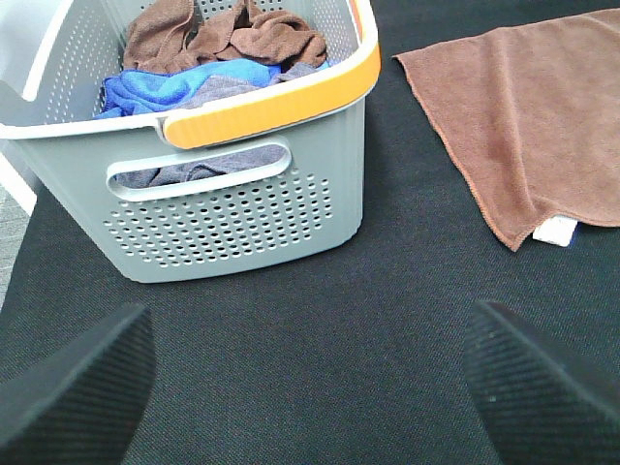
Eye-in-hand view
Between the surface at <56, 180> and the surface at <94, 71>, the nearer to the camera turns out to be the surface at <56, 180>.
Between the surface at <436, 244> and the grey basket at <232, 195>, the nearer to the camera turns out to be the grey basket at <232, 195>.
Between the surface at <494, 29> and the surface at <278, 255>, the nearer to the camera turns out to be the surface at <278, 255>.
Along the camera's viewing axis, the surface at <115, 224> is 0.357 m out.
